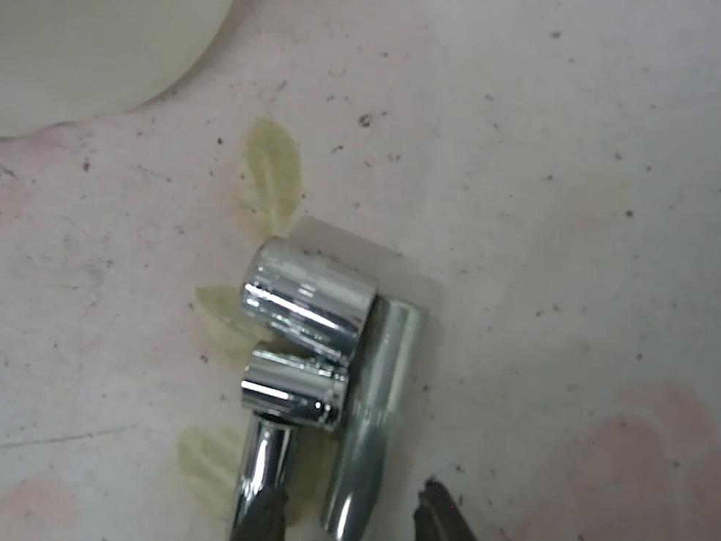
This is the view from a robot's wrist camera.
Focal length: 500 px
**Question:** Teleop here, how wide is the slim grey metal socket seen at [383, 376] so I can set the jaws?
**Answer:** 1.1 centimeters

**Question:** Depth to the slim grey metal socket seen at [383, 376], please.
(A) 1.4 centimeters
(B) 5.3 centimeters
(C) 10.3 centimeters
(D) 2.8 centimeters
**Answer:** C

